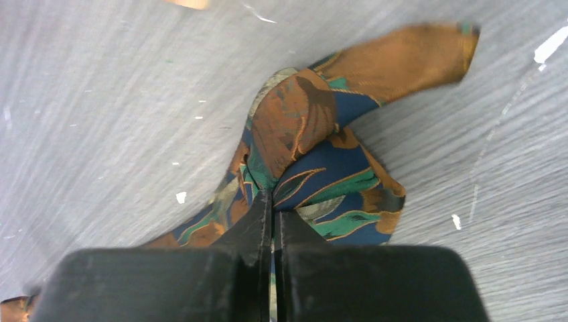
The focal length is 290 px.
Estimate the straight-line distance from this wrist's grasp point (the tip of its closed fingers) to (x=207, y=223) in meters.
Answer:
0.086

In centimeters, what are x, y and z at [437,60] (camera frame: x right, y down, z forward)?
(6.9, -4.6, 12.5)

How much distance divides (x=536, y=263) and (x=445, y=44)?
0.364 feet

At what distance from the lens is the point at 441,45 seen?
0.407 feet

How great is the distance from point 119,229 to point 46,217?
0.131 meters

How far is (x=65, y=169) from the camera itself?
28.7 cm

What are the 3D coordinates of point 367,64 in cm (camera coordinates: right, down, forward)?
(4.0, -4.6, 13.4)

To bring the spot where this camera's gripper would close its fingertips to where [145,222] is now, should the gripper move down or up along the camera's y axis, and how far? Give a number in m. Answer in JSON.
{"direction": "down", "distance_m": 0.033}

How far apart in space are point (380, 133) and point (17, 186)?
16.36 inches

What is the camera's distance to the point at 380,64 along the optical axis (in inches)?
5.19

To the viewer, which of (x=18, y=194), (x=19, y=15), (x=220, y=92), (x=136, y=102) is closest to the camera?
(x=220, y=92)

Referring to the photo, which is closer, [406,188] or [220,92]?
[406,188]

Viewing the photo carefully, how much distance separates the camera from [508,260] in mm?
140

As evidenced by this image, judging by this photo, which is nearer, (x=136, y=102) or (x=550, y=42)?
(x=550, y=42)

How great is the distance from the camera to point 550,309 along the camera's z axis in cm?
13.8

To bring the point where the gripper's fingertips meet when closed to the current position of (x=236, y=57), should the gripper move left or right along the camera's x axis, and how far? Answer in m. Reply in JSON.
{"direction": "left", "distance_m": 0.024}

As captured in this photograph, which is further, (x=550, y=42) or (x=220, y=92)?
(x=220, y=92)

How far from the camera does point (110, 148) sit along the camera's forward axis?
0.248 meters

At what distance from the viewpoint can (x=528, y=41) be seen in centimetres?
11.5

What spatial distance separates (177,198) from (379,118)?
0.163 metres

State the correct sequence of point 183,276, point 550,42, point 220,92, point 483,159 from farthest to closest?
point 220,92, point 483,159, point 550,42, point 183,276

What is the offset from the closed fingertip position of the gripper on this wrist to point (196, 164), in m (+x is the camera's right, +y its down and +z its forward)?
(-0.058, -0.018, 0.061)

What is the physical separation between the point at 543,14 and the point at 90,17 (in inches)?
10.68

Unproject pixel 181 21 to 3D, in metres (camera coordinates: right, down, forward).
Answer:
(-0.063, -0.090, 0.182)

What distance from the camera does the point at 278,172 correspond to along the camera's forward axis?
130mm

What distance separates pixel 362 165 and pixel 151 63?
0.531ft

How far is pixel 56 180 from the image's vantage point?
300 millimetres
